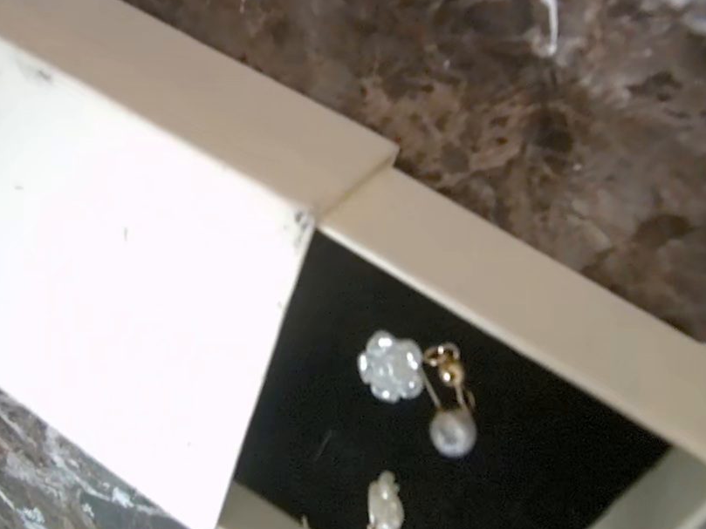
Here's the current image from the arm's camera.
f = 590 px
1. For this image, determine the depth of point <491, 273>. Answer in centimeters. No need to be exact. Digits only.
9
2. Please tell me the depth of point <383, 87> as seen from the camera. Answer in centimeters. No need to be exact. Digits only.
11
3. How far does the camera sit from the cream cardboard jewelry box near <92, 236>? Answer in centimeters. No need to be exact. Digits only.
10
